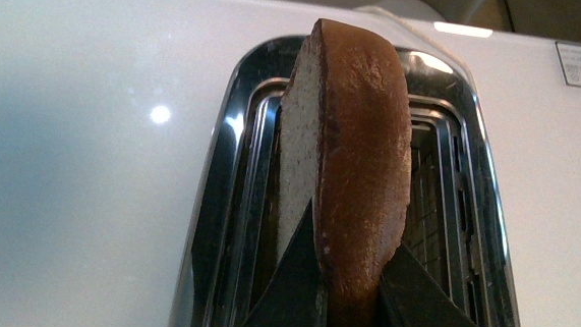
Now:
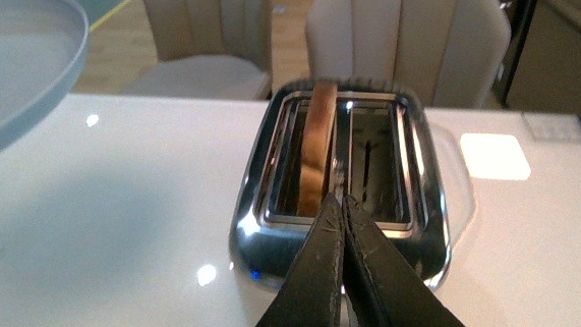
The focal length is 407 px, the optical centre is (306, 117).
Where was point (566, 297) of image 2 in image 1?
[575, 317]
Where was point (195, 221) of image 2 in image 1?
[120, 193]
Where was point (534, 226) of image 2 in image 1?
[551, 215]
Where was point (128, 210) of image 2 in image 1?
[21, 171]
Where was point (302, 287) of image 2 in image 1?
on the gripper
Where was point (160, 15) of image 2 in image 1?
out of view
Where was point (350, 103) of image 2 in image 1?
hidden
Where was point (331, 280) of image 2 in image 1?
on the gripper
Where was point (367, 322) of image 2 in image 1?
on the gripper
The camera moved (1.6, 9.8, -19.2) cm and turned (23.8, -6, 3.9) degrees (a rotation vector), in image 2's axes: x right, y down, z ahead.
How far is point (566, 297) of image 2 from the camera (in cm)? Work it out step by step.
In image 1: (575, 317)
Lens distortion: small
With the camera's turn undone = (575, 317) rotated by (-23.8, 6, -3.9) degrees = (801, 610)
Shift in y = 610 - 297 = 313 px
Pixels from centre = 610 - 117 = 493 px
Depth = (focal length × move down - pixels from centre × move ahead) / shift = (407 × 9.8 - 493 × (-19.2)) / 313 = (3988.6 - (-9465.6)) / 313 = 13454.2 / 313 = 43.0 cm
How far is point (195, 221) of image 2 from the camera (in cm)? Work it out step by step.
In image 1: (120, 193)
Lens distortion: small
With the camera's turn undone = (120, 193) rotated by (-23.8, 6, -3.9) degrees = (152, 401)
Shift in y = 401 - 221 = 180 px
Pixels from centre = 401 - 117 = 284 px
Depth = (focal length × move down - pixels from centre × move ahead) / shift = (407 × 9.8 - 284 × (-19.2)) / 180 = (3988.6 - (-5452.8)) / 180 = 9441.4 / 180 = 52.5 cm
